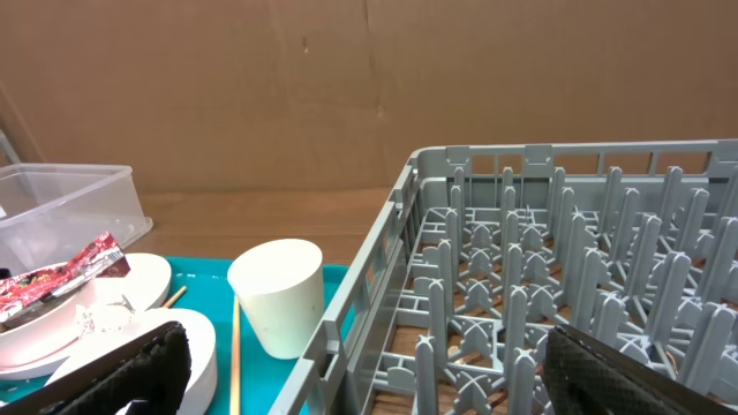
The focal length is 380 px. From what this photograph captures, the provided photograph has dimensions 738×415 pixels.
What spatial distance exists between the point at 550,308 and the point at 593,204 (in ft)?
0.65

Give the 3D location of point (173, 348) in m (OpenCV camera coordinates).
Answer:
(-0.046, 0.034, 0.088)

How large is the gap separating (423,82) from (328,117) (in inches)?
6.52

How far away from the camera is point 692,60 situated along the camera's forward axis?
0.48 m

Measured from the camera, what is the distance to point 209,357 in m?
0.28

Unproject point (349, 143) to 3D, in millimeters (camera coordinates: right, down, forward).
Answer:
(-27, -106, 636)

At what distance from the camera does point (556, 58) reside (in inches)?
20.30

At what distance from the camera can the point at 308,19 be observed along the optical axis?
560mm

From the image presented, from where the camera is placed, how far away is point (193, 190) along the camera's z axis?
75.5 centimetres

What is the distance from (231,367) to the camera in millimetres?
325

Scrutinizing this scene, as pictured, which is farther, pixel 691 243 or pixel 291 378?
pixel 691 243

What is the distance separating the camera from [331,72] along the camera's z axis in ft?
1.93

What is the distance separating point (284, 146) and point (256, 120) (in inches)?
2.58

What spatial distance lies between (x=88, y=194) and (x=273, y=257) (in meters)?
0.34

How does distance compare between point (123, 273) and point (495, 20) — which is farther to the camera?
point (495, 20)

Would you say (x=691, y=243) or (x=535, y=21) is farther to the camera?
(x=535, y=21)

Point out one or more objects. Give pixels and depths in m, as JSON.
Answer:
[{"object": "brown cardboard wall", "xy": [369, 80], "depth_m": 0.582}]

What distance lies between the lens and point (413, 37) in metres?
0.54
